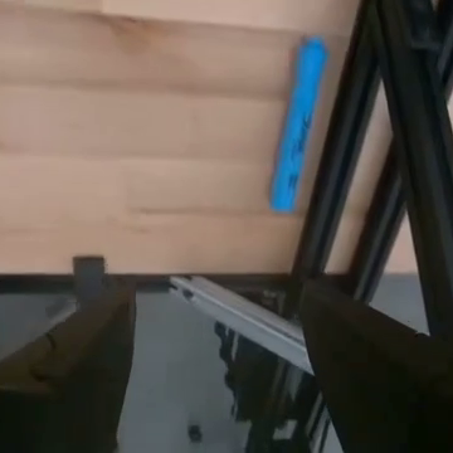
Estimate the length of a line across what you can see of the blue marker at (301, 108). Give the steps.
Real size ≈ 12.3 cm
Edge pixels: (280, 211), (316, 38)
Apparent size = sqrt((316 - 280)^2 + (211 - 38)^2) = 177 px
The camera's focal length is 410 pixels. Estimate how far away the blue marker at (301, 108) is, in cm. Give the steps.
Depth = focal length * real size / apparent size = 410 * 12.3 / 177 = 28.5 cm
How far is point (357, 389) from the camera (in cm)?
7.9
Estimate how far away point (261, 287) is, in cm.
37.0
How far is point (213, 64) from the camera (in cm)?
27.0
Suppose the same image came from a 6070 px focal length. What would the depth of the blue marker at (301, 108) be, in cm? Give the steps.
Depth = focal length * real size / apparent size = 6070 * 12.3 / 177 = 421.8 cm
